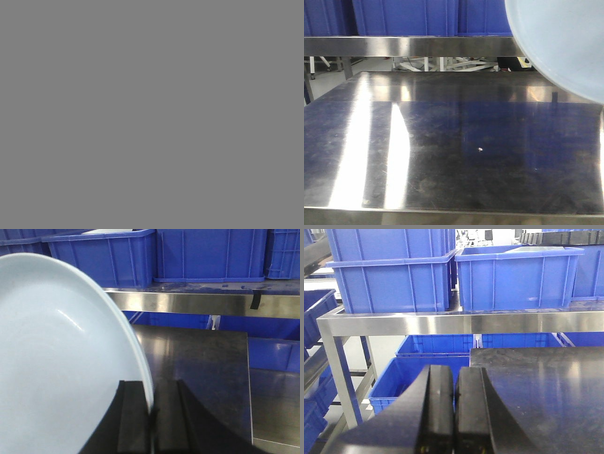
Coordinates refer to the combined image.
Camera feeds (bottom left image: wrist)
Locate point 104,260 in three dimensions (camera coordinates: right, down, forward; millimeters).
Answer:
(-140, -226, 719)

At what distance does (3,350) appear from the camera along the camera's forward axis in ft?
0.572

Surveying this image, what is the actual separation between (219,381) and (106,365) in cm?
33.7

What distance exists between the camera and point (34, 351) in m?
0.169

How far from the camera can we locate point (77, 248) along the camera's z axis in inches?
28.73

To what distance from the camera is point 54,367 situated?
0.166 meters

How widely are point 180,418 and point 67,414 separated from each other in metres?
0.105

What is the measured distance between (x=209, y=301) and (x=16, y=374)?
50.5 cm

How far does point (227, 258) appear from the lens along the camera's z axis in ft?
2.299

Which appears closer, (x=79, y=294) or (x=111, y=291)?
(x=79, y=294)

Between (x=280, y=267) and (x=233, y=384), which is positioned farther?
(x=280, y=267)

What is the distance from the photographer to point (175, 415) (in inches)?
3.50

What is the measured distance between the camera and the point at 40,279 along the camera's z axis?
0.159 meters

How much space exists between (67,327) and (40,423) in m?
0.074

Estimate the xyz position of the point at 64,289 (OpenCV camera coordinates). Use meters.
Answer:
(-0.058, -0.030, 0.157)

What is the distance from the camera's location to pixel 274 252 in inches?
26.24

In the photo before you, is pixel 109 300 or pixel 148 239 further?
pixel 148 239
